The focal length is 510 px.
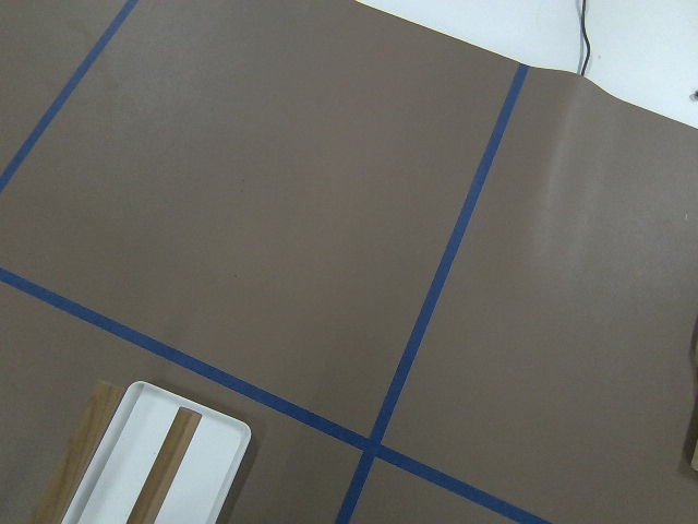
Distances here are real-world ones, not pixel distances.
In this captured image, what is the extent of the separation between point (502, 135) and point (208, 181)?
0.282 m

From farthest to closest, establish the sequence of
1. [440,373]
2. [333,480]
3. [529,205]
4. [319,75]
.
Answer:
[319,75], [529,205], [440,373], [333,480]

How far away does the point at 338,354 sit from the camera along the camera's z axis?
0.425 m

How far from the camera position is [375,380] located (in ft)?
1.374

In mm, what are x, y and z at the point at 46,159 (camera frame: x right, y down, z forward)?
(-283, -98, 473)

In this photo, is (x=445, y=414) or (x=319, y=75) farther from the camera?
(x=319, y=75)

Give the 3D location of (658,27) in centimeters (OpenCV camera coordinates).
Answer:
(40.2, -30.9, 65.7)

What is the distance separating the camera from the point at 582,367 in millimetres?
426

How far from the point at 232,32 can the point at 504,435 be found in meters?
0.461

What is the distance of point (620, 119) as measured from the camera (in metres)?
0.499

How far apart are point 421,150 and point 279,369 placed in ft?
0.793

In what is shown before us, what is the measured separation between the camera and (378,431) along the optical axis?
0.407 metres

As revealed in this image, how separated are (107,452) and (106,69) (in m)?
0.361

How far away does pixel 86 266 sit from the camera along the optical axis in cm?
44.3

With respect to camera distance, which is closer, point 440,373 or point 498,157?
point 440,373

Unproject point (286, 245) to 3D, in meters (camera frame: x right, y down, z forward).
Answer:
(-0.056, -0.018, 0.452)

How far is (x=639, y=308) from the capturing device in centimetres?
44.2

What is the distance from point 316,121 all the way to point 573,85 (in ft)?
0.853

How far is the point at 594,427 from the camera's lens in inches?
16.20

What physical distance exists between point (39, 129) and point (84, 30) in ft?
0.390

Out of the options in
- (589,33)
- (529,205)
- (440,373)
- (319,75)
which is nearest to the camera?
(440,373)

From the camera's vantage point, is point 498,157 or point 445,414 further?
point 498,157

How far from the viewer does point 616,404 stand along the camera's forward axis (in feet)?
1.368
